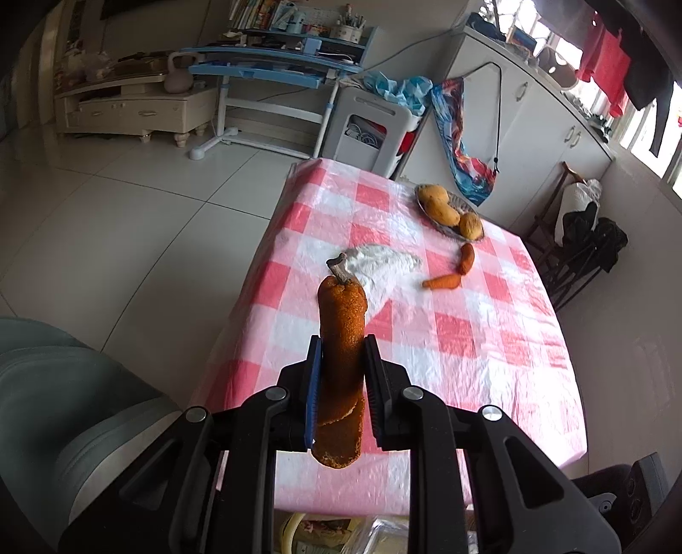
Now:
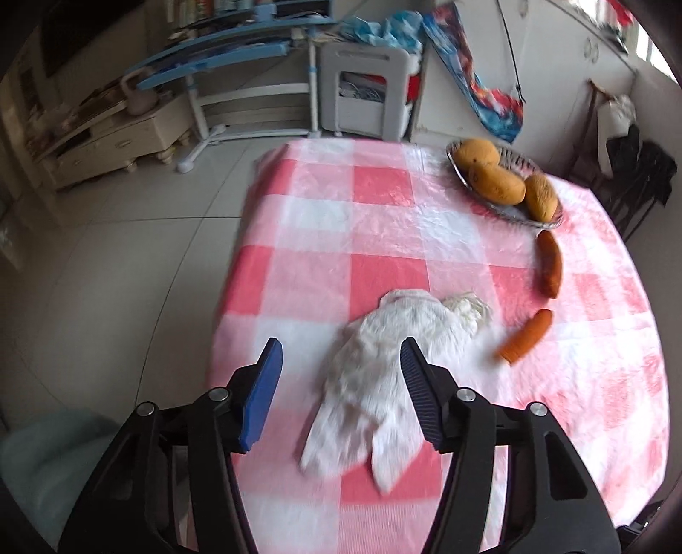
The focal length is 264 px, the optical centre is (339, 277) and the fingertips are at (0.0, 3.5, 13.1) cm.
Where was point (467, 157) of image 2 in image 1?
[427, 194]
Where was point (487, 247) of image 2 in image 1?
[426, 242]
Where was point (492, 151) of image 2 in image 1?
[443, 194]
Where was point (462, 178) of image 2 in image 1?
[420, 205]
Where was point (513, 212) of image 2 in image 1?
[448, 229]
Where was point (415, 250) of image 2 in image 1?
[385, 232]
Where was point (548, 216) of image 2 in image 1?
[472, 237]
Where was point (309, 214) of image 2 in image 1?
[331, 199]
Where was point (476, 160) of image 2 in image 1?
[431, 197]
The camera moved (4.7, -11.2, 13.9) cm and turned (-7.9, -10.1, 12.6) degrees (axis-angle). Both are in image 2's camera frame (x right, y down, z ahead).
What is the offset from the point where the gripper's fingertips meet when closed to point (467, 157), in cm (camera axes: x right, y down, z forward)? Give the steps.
Match in image 1: (427, 194)
Lens distortion: too large to triangulate
Estimated depth ≈ 23.3 cm
Right of the camera ≈ 13.5 cm
Down from the camera ≈ -12.6 cm
Offset = (right, down, depth) - fingertips = (13.5, -12.6, 23.3) - (0.0, 3.5, 13.1) = (13.5, -16.1, 10.2) cm
If I closed now, would that point be between the fingertips? no
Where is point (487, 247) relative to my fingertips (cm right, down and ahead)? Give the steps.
Match in image 1: (426, 242)
Lens distortion: significant, but it mostly cancels in the depth
With the camera's turn undone = (426, 242) rotated by (7.9, 10.1, -12.6) degrees = (470, 174)
Shift in y = 174 - 247 = -73 px
Pixels from centre = 174 - 277 = -103 px
Depth = (focal length * move down - pixels from centre * move ahead) / shift = (264 * (-11.2) - (-103) * 13.9) / (-73) = (-2956.8 - (-1431.7)) / (-73) = -1525.1 / (-73) = 20.9 cm
Right of the camera ≈ 13.3 cm
Down from the camera ≈ -2.6 cm
Offset = (right, down, depth) - fingertips = (13.3, -2.6, 20.9) - (0.0, 3.5, 13.1) = (13.3, -6.1, 7.8) cm
If I closed now, would that point be between the fingertips? no
